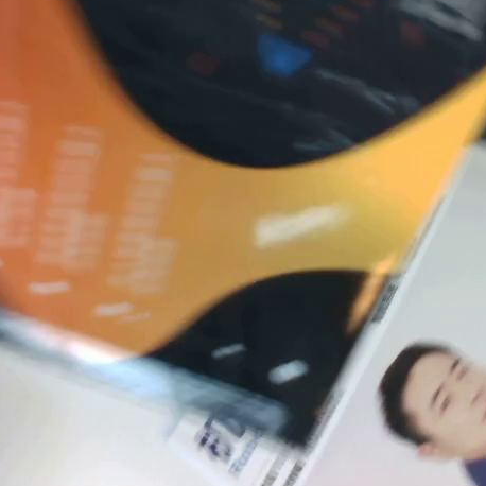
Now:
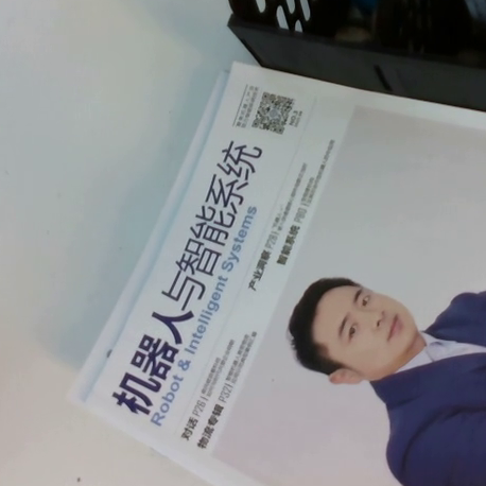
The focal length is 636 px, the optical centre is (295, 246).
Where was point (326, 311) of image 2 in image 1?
[419, 378]
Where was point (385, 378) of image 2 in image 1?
[478, 460]
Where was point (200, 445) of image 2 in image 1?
out of view
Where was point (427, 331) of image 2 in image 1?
out of view
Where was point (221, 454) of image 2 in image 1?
out of view
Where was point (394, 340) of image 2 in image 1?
out of view
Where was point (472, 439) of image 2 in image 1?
out of view
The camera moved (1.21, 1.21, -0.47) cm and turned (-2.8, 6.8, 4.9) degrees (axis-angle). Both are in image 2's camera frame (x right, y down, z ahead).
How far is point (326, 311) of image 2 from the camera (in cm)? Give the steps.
In image 1: (419, 378)
Lens distortion: small
Corrected for the turn = (419, 378) rotated by (2.8, -6.8, -4.9) degrees = (351, 336)
Disparity in x = 351 - 326 = 25 px
Pixels from centre = 351 - 295 = 56 px
Depth = (focal length * move right - pixels from centre * move ahead) / disparity = (636 * 1.21 - 56 * (-0.47)) / 25 = (769.56 - (-26.32)) / 25 = 795.88 / 25 = 31.8 cm
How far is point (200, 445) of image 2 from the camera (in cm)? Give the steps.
In image 1: out of view, so can't triangulate
Depth by eye ~ 33.5 cm
